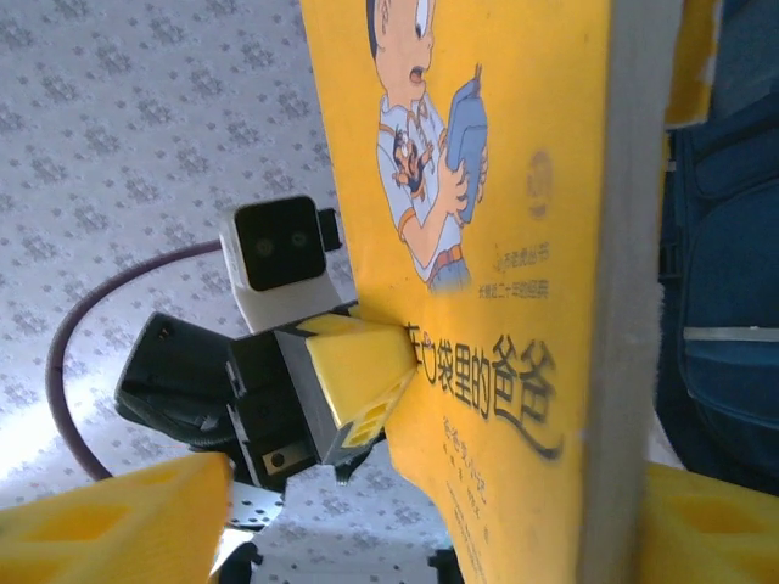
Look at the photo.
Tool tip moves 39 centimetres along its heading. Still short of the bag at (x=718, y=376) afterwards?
No.

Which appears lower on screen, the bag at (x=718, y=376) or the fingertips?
The fingertips.

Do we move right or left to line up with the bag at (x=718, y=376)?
Right.

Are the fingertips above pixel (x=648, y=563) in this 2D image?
Yes.

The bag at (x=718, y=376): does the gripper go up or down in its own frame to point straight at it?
Down.

